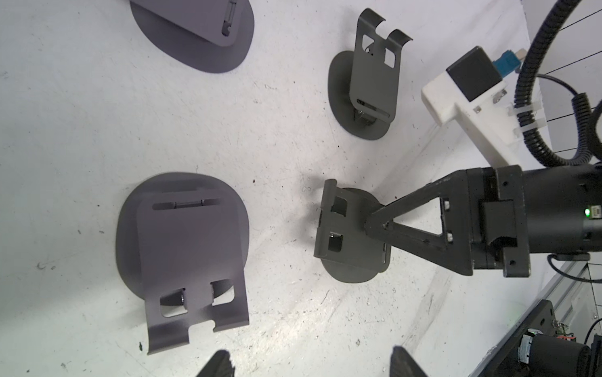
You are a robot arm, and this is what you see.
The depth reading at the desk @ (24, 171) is 144 mm.
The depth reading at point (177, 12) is 178 mm.
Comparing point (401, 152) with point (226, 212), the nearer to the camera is point (226, 212).
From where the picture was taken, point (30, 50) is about 153 mm away.
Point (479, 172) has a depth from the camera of 179 mm.
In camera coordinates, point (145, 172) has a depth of 173 mm.
